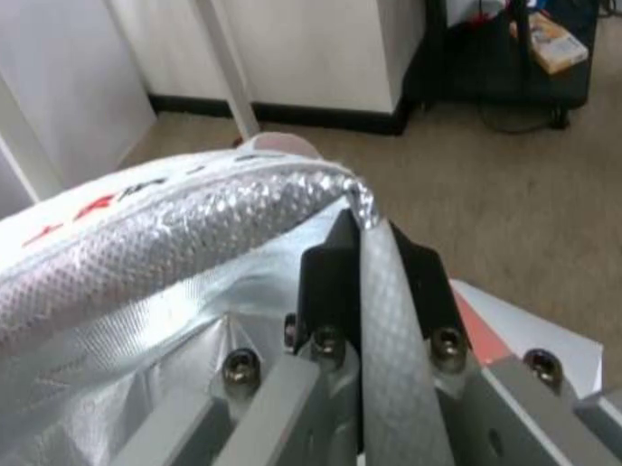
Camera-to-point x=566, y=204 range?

84.4 cm

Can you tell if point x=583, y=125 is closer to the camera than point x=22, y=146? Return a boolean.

False

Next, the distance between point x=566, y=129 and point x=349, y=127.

51.8 cm

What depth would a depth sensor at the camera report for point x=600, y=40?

108.4 cm

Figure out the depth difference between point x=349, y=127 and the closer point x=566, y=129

22.0 cm

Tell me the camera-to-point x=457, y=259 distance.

84.9 cm

